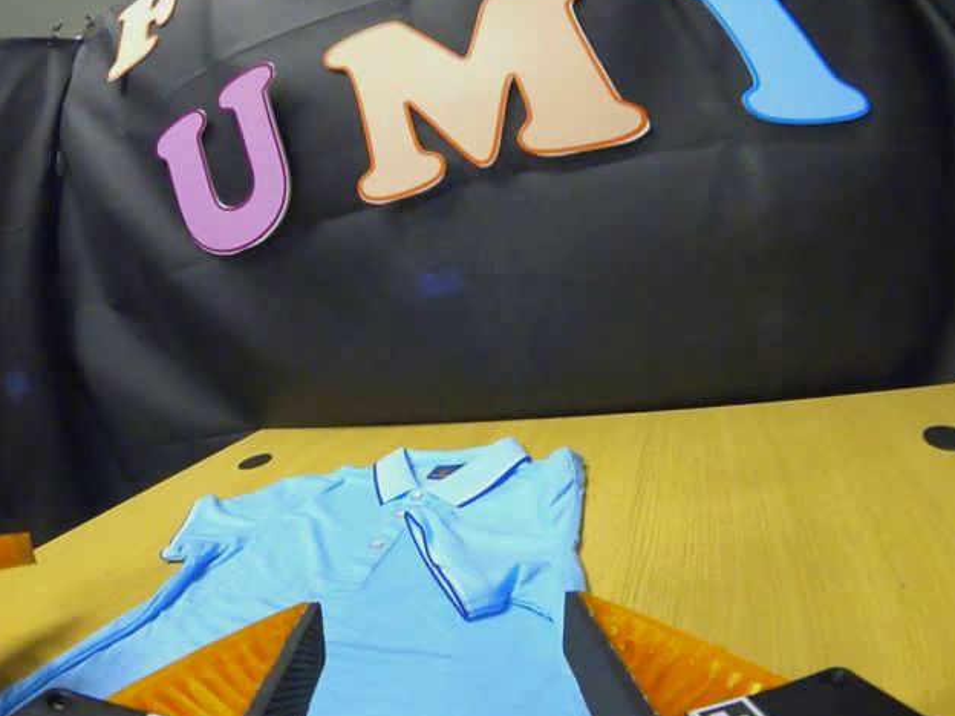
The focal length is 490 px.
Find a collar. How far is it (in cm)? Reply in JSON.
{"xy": [482, 462], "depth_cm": 49.5}
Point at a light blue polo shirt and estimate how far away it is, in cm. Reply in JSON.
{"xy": [449, 692], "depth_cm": 23.0}
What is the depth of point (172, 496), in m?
0.599
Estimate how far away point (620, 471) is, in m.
0.432
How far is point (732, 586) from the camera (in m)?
0.246
